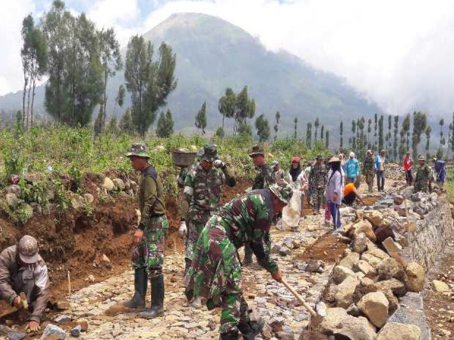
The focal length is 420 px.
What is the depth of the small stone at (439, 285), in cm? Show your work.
Edge pixels: (432, 284), (449, 288)
Real span ≈ 34.7 cm
Span in the image = √((449 − 432)² + (288 − 284)²) = 17 px
Depth = focal length × real span ÷ span in the image = 420 × 34.7 ÷ 17 = 857.3 cm
